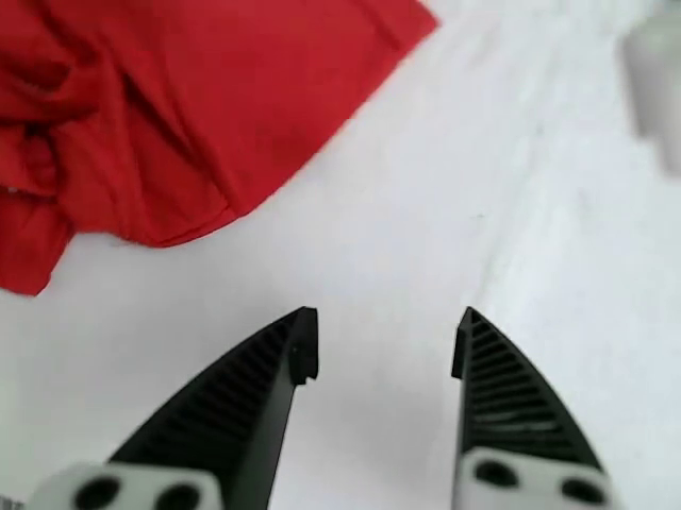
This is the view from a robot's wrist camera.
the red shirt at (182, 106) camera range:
175 mm.
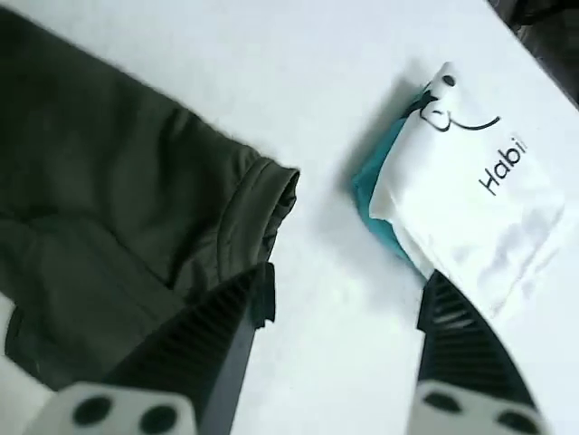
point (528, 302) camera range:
365 mm.
